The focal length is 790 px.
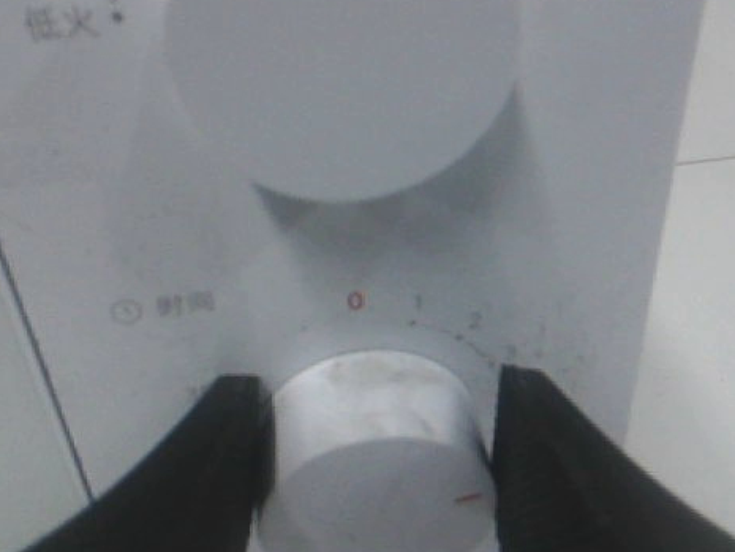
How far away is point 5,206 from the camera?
0.100 m

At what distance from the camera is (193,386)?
0.398 feet

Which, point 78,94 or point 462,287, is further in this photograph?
point 462,287

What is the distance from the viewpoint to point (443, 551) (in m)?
0.125

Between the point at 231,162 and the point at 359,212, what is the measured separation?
28 millimetres

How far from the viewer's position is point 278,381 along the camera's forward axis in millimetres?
123

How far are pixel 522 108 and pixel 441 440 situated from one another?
0.047m

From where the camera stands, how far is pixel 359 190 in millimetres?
87

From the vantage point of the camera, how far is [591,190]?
4.37 inches

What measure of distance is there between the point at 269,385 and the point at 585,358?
51 millimetres

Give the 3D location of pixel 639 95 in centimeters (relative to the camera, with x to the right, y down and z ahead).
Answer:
(3.6, -2.4, 10.4)

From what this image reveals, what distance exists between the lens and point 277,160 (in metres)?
0.084

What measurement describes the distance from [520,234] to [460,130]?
0.109 feet

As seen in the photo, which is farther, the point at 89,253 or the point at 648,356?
the point at 648,356

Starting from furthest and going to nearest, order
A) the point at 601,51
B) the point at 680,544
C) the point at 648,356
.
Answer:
the point at 648,356 → the point at 601,51 → the point at 680,544

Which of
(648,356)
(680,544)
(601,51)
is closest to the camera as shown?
(680,544)

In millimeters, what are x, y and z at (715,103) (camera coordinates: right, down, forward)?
(212, -105, 478)

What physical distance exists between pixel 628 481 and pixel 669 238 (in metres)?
0.309

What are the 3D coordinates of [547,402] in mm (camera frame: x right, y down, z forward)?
(24, 16, 105)

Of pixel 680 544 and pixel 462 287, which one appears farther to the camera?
pixel 462 287

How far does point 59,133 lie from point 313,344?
47mm

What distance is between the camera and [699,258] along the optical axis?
0.357 metres

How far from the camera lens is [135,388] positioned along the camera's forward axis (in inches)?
4.73
